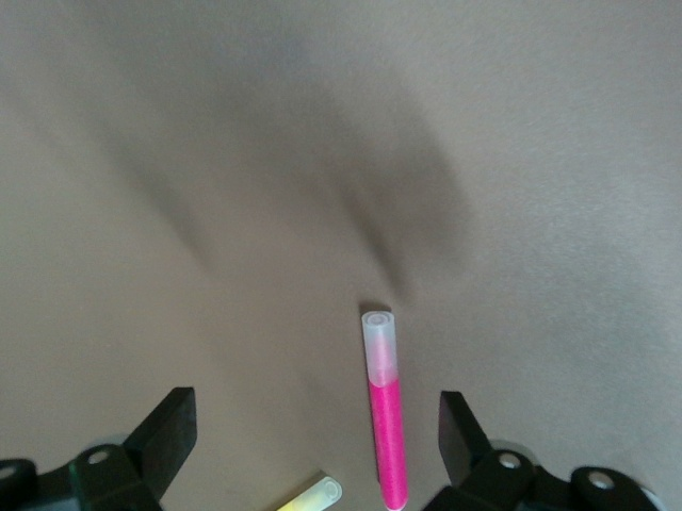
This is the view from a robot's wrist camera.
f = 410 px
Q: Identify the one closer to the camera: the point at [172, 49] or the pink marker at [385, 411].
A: point at [172, 49]
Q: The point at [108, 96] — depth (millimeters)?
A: 189
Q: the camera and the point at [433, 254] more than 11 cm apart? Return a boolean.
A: true
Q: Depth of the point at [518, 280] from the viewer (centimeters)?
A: 18.1
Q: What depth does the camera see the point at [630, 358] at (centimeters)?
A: 18.4
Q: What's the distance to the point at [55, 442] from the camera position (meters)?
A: 0.318
